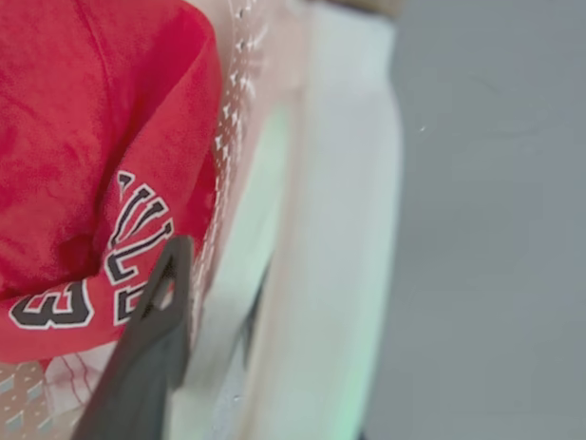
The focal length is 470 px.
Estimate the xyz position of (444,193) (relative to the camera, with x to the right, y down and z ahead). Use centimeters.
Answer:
(6.7, -1.2, 22.8)

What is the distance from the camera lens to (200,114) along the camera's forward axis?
166mm

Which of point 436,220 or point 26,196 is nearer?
point 26,196

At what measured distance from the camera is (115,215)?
0.151 metres

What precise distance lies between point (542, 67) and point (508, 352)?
13.3cm

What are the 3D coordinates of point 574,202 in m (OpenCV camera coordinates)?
(0.122, -0.008, 0.231)

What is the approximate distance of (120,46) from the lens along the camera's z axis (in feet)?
0.514

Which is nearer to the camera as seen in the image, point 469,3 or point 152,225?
point 152,225

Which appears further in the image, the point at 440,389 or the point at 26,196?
the point at 440,389

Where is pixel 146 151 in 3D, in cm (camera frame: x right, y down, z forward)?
(-4.9, -2.3, 15.4)

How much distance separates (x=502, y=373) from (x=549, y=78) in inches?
5.54

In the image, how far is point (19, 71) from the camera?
0.142m

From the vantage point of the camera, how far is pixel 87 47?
0.493 feet

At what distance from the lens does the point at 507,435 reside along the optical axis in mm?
263

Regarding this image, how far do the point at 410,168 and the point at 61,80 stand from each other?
5.98 inches

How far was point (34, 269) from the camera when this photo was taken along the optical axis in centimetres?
15.2

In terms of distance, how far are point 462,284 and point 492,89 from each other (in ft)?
0.293

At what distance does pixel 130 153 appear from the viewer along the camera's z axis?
5.99 inches

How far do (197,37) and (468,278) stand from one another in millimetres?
166

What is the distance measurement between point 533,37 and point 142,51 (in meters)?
0.158

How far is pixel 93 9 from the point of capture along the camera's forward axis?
15.2 cm
